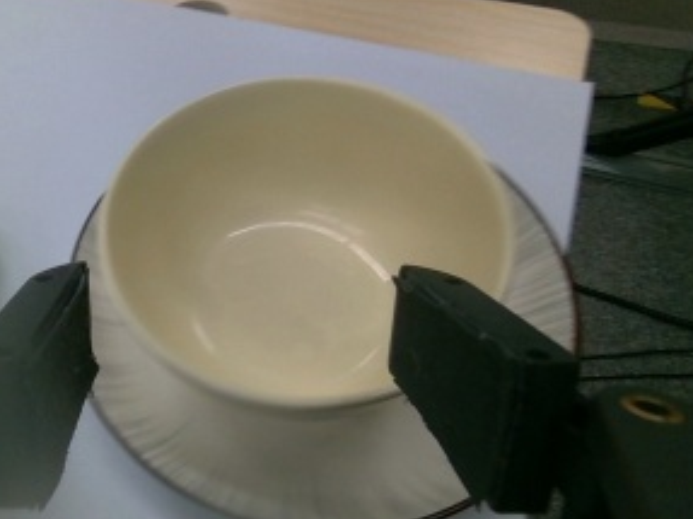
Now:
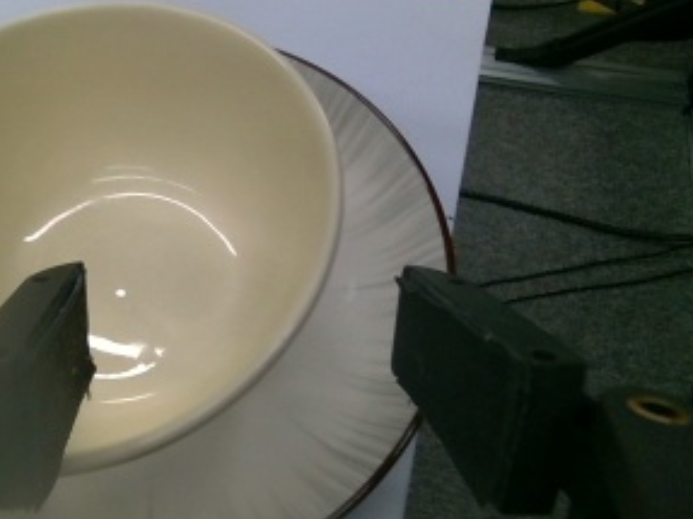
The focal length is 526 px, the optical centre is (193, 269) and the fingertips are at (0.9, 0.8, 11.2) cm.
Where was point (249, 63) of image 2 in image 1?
[426, 133]
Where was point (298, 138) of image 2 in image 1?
[463, 194]
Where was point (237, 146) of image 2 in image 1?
[400, 196]
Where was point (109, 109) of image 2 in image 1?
[295, 160]
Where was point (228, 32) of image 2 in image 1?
[412, 110]
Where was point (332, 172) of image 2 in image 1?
[503, 226]
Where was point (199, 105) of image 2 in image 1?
[372, 162]
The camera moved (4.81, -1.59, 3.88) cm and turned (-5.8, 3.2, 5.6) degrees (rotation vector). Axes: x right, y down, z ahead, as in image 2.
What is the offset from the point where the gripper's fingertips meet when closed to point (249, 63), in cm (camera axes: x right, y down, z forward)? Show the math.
Match in image 1: (426, 133)
Lens distortion: small
Corrected for the turn = (426, 133) rotated by (5.8, -3.2, -5.6) degrees = (382, 57)
Shift in x = 382 - 249 = 133 px
Pixels from centre = 382 - 193 = 189 px
Depth = (focal length * move right - pixels from centre * move ahead) / shift = (526 * 4.81 - 189 * 3.88) / 133 = (2530.06 - 733.32) / 133 = 1796.74 / 133 = 13.5 cm
Right of the camera = (x - centre x) * depth / focal length = (249 - 193) * 13.5 / 526 = 1.4 cm
Down from the camera = (y - centre y) * depth / focal length = (63 - 269) * 13.5 / 526 = -5.3 cm
Offset = (right, down, depth) - fingertips = (1.4, -5.3, 13.5) - (0.9, 0.8, 11.2) = (0.5, -6.1, 2.3) cm
Would closing now pinch that exact spot? no
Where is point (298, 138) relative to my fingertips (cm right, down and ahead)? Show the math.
Match in image 1: (463, 194)
Lens distortion: small
Corrected for the turn = (463, 194) rotated by (5.8, -3.2, -5.6) degrees = (421, 117)
Shift in x = 421 - 298 = 123 px
Pixels from centre = 421 - 193 = 228 px
Depth = (focal length * move right - pixels from centre * move ahead) / shift = (526 * 4.81 - 228 * 3.88) / 123 = (2530.06 - 884.64) / 123 = 1645.42 / 123 = 13.4 cm
Right of the camera = (x - centre x) * depth / focal length = (298 - 193) * 13.4 / 526 = 2.7 cm
Down from the camera = (y - centre y) * depth / focal length = (138 - 269) * 13.4 / 526 = -3.3 cm
Offset = (right, down, depth) - fingertips = (2.7, -3.3, 13.4) - (0.9, 0.8, 11.2) = (1.8, -4.1, 2.2) cm
Would closing now pinch that exact spot? no
